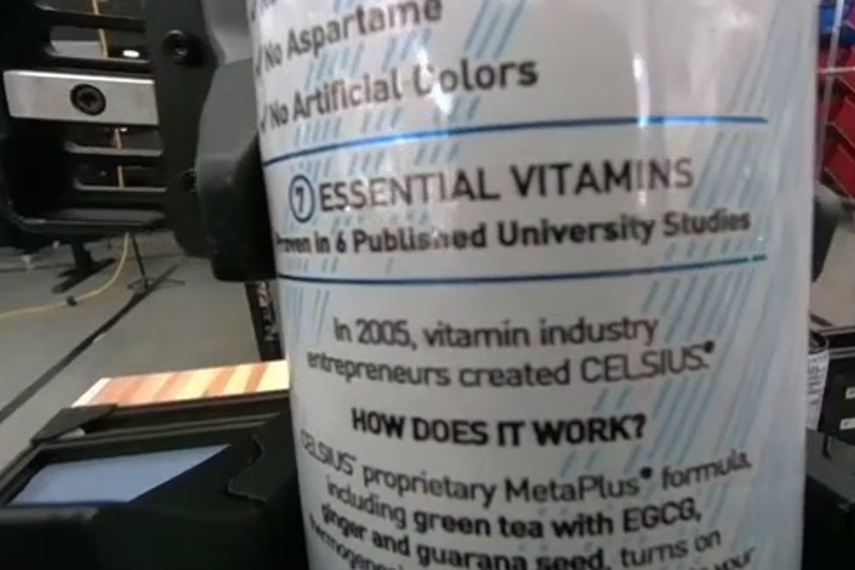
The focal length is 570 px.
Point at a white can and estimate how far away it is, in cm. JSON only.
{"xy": [537, 133], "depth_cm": 4.4}
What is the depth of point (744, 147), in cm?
4.7
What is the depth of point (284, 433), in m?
0.076
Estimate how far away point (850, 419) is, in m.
0.694
